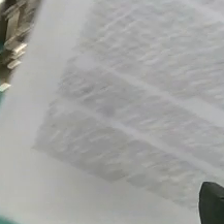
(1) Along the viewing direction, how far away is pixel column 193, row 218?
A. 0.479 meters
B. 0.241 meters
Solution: B.
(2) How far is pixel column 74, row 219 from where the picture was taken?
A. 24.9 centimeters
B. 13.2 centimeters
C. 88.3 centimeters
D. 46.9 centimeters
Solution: A.
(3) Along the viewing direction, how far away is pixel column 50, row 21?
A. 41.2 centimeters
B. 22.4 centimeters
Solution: B.
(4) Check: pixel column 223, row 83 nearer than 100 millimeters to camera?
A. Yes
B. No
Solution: B.
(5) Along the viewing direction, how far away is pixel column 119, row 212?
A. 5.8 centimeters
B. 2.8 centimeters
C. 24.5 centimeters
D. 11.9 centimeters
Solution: C.
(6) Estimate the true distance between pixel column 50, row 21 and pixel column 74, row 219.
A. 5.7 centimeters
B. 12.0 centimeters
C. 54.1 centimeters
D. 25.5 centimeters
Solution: B.
